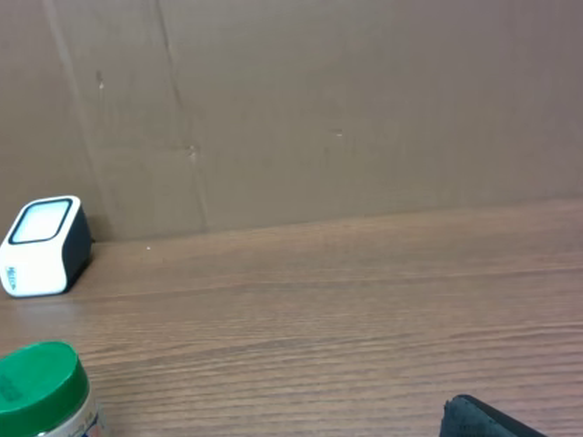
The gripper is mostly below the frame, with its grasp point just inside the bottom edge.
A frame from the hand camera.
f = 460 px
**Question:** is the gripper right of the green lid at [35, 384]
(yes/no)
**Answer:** Yes.

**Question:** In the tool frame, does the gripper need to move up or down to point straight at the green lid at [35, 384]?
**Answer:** Down.

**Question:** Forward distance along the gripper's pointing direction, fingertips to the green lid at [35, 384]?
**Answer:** 5.8 in.

